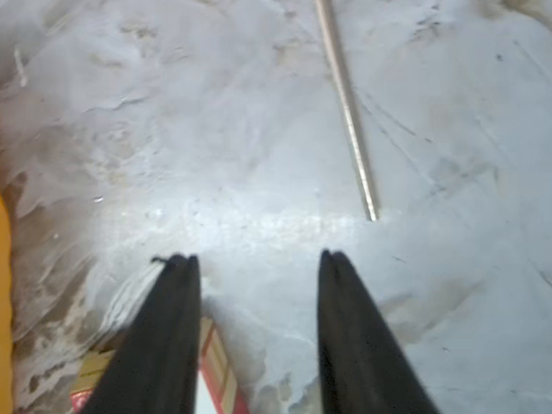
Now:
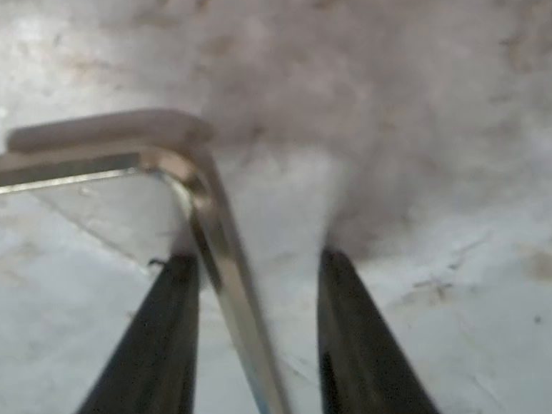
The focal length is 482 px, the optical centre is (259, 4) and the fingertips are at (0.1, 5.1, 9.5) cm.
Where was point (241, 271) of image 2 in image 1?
[327, 10]
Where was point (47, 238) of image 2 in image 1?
out of view
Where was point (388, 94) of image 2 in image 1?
out of view
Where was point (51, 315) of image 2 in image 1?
[237, 46]
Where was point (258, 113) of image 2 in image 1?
out of view
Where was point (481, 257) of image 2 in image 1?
out of view
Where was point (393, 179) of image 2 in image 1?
out of view
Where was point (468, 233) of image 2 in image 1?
out of view
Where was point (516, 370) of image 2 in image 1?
[504, 113]
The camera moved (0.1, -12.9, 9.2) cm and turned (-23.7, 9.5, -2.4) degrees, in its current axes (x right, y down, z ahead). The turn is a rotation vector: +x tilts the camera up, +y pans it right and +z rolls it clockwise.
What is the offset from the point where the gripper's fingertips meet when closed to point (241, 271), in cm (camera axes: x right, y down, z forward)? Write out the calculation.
Same point in image 1: (327, 10)
Lens distortion: small
Without the rotation = (327, 10) rotated by (23.7, -9.5, 2.4) degrees = (252, -198)
Shift in y = -198 − 271 = -469 px
Pixels from centre = -198 − 4 = -202 px
Depth = (focal length × move down − pixels from centre × move ahead) ÷ shift = (482 × (-12.9) − (-202) × 9.2) ÷ (-469) = (-6217.8 − (-1858.4)) ÷ (-469) = -4359.4 ÷ (-469) = 9.3 cm
Right of the camera ≈ -0.4 cm
Down from the camera ≈ 4.8 cm
From the fingertips = (right, down, depth) − fingertips = (-0.4, 4.8, 9.3) − (0.1, 5.1, 9.5) = (-0.5, -0.3, -0.2) cm
Would the fingertips close on that exact spot? yes
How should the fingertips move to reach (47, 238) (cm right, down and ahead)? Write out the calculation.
Same point in image 1: out of view, so can't triangulate
Estimated depth ≈ 8.8 cm
Right of the camera ≈ -3.9 cm
Down from the camera ≈ 4.0 cm
From the fingertips = (right, down, depth) − fingertips = (-3.9, 4.0, 8.8) − (0.1, 5.1, 9.5) = (-4.0, -1.1, -0.7) cm
Would the fingertips close on that exact spot? maybe
